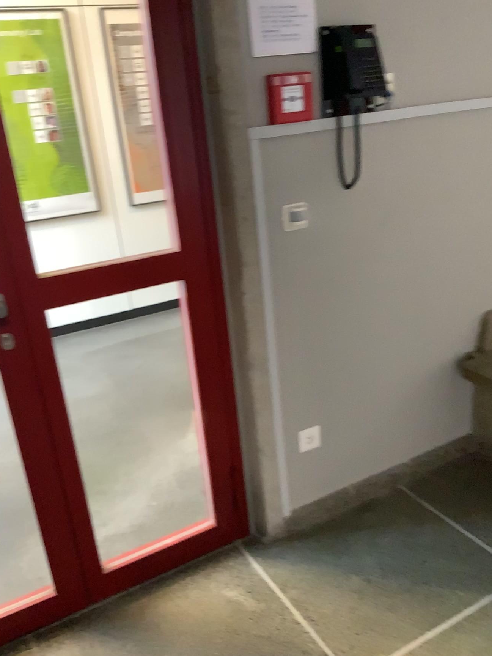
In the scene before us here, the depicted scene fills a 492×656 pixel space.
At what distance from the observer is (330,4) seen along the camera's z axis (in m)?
1.80

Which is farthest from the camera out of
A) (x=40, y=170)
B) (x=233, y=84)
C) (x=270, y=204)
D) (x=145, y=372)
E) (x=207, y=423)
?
(x=40, y=170)

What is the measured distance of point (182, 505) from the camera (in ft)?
8.13

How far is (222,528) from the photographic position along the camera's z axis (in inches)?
86.3

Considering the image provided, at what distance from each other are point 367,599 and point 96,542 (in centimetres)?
99

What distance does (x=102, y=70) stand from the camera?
4113 mm

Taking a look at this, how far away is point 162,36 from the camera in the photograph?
1.63m

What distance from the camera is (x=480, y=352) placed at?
246cm

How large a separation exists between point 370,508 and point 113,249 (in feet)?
9.23

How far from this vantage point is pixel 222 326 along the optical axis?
1956 mm

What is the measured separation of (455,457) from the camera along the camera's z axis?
8.46 feet

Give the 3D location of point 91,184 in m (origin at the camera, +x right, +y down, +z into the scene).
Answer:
(-1.08, -1.00, 4.27)

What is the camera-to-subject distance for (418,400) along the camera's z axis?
2448 millimetres

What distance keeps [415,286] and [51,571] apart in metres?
1.59

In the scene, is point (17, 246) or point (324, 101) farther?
point (324, 101)

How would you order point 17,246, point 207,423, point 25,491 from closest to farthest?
point 17,246, point 207,423, point 25,491

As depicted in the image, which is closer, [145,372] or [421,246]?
[421,246]

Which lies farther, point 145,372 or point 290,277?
point 145,372

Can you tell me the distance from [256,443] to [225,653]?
2.09 feet

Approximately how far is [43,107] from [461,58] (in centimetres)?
287

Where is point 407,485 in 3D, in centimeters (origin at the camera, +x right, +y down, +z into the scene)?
(65, 63, 244)

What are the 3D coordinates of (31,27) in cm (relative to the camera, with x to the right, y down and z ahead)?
(-135, -189, 385)

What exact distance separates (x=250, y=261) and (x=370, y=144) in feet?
1.91
